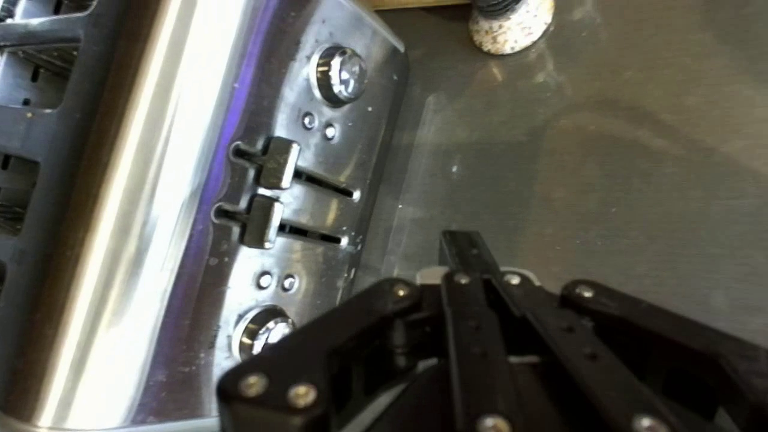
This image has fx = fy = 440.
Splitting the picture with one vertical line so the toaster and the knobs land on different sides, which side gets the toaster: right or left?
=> left
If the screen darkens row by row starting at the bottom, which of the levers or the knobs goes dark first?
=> the levers
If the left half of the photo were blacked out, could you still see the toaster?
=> no
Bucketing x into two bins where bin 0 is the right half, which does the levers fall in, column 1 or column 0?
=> column 1
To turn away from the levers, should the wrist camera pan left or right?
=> right
